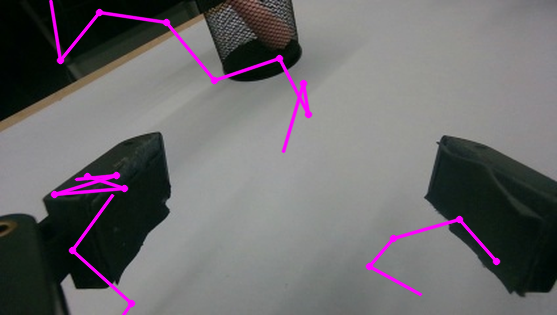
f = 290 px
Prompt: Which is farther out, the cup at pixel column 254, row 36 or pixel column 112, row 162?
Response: It's the cup at pixel column 254, row 36.

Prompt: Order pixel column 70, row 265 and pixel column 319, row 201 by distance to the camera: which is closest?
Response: Pixel column 70, row 265.

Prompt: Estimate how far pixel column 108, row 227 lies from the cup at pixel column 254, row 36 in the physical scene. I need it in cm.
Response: roughly 23 cm

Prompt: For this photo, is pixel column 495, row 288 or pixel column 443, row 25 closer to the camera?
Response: Pixel column 495, row 288, I think.

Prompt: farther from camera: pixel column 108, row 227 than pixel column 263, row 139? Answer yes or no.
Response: no

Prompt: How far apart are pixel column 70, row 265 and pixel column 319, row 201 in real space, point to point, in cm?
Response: About 12 cm apart.

